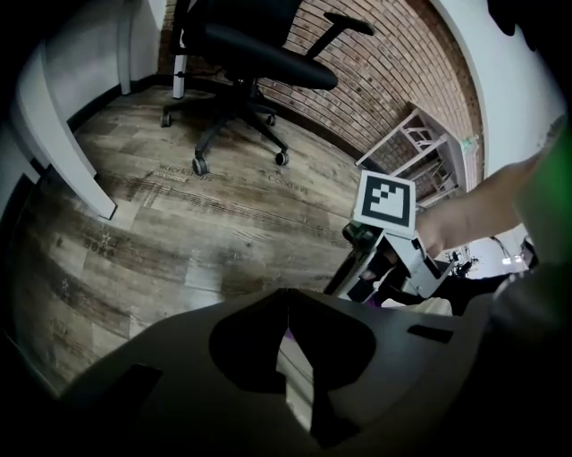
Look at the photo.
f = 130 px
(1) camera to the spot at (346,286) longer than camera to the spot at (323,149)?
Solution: Nope
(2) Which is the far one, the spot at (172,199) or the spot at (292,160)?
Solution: The spot at (292,160), I'd say.
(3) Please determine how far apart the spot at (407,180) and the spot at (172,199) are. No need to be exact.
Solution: Somewhere around 57 cm.
